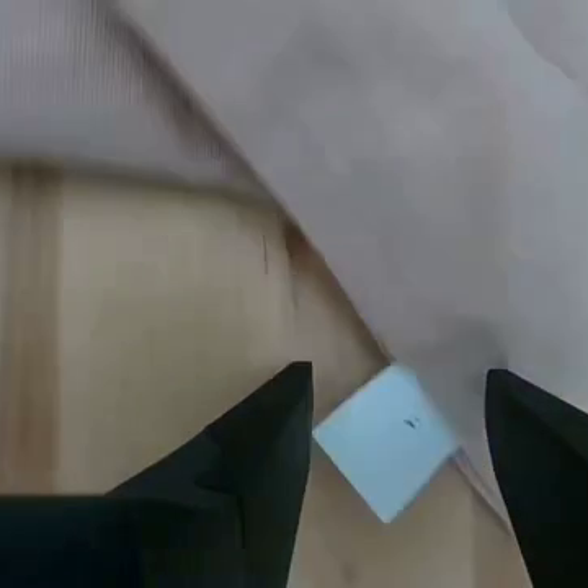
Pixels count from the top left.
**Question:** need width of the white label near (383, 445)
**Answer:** 2.5 cm.

